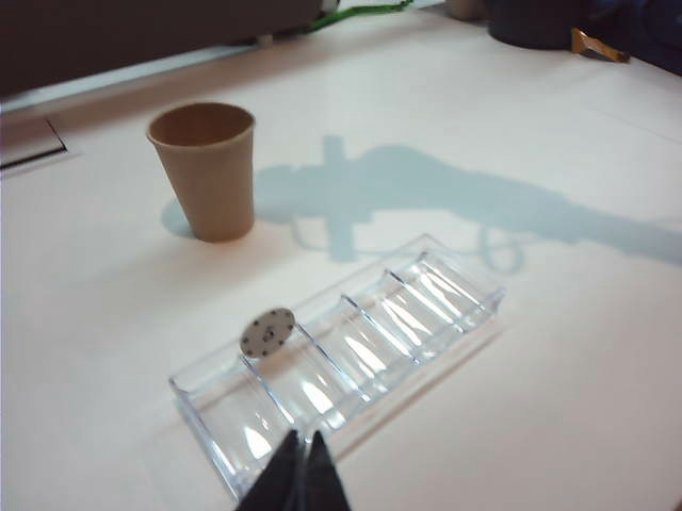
The paper cup at (205,171), left of the hand or right of it?
=> Left.
In the approach direction, what's the distance between the fingertips and the paper cup at (205,171), in centimeters?
=> 25.8 cm.
